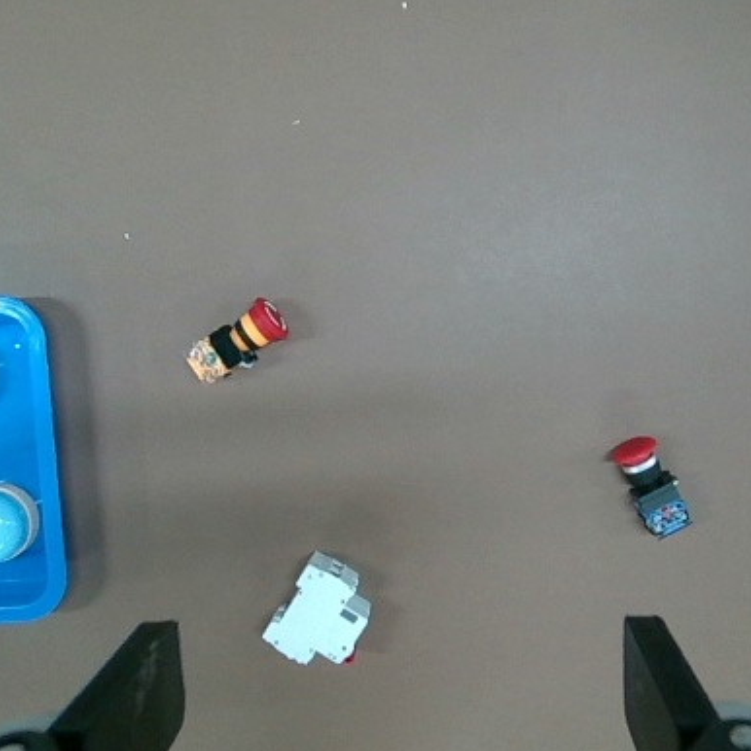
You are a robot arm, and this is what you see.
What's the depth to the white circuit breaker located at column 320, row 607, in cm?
60.5 centimeters.

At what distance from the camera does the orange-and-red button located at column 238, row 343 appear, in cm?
59.6 centimeters.

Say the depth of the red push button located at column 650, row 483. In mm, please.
611 millimeters.

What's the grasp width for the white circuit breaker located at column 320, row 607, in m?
0.064 meters.

